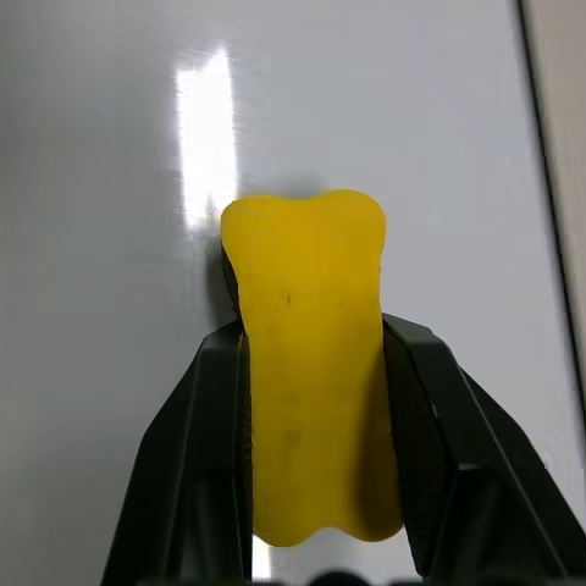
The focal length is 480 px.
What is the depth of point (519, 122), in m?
0.145
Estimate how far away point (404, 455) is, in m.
0.078
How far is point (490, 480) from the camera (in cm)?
6.1
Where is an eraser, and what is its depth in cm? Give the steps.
Location: (308, 354)
Opposite edges: (301, 197), (320, 529)
Apparent size = √((320 − 301)² + (529 − 197)²) = 333 px
Physical size ≈ 6.0 cm
Depth = focal length × physical size ÷ apparent size = 480 × 6.0 ÷ 333 = 8.6 cm
